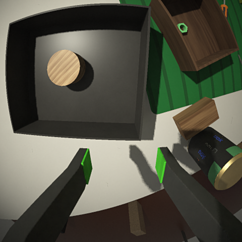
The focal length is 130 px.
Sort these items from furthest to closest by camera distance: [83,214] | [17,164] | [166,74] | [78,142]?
[83,214], [17,164], [78,142], [166,74]

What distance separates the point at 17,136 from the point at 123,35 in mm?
287

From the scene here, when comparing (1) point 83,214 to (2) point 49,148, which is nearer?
(2) point 49,148

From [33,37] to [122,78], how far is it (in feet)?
0.58

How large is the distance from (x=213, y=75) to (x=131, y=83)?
0.504 ft

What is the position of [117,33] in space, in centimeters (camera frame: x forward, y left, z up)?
(17.1, 0.8, 13.0)

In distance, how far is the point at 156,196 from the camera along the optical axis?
1.50 metres

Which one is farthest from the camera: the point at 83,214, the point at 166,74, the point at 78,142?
the point at 83,214

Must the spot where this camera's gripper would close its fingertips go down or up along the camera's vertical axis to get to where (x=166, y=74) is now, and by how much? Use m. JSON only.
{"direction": "up", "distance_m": 0.110}

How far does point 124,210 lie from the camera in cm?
160.3

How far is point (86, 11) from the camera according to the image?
0.13 meters

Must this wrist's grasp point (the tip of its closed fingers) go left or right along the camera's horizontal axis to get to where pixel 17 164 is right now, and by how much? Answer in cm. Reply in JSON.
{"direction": "left", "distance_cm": 26.9}

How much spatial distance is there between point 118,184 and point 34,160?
0.657 ft

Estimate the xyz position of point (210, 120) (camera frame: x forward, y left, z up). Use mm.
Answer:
(193, -153, 0)

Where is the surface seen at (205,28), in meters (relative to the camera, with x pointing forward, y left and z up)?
(0.161, -0.145, 0.163)

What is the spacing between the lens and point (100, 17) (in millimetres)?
147

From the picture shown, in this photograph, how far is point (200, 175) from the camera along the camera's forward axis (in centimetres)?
140.3

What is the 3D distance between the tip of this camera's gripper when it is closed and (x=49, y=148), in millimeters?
192

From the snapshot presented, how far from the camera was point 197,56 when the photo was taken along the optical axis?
180 millimetres

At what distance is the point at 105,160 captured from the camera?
0.25m

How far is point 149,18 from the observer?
0.386 ft

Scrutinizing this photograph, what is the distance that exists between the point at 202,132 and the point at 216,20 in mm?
202

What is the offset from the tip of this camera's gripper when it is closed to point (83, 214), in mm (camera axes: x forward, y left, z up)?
(1537, 607, -1412)

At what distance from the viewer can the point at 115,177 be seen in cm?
26.7

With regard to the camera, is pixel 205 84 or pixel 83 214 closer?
pixel 205 84

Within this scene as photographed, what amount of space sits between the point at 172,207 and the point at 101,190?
6.387 ft
